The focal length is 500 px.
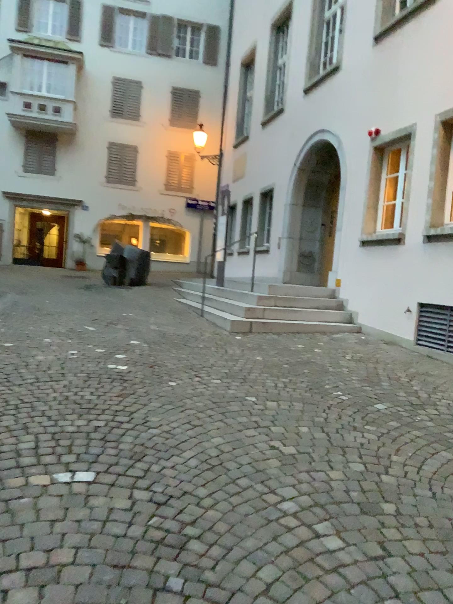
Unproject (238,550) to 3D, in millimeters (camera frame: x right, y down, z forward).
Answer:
(54, 1078, 2113)

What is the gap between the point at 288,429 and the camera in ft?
11.4

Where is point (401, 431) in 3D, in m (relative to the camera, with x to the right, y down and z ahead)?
(1.26, 0.98, 3.57)

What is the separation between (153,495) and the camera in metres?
2.48

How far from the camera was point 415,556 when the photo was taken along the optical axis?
216 centimetres

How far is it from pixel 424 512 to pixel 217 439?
4.24 ft

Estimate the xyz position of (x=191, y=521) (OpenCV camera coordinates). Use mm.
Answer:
(-158, 1037, 2287)

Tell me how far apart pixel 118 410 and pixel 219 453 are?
0.93 meters

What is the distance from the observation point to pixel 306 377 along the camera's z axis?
4.76 metres

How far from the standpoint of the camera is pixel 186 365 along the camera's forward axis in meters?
4.87

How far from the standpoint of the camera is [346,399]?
13.8 ft

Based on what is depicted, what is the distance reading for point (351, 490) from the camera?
8.78 feet

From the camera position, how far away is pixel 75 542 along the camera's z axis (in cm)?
205

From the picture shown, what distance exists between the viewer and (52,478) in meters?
2.53

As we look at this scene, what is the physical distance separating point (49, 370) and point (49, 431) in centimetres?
133

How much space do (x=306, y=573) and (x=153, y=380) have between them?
256 cm

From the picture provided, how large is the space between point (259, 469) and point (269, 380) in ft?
5.84
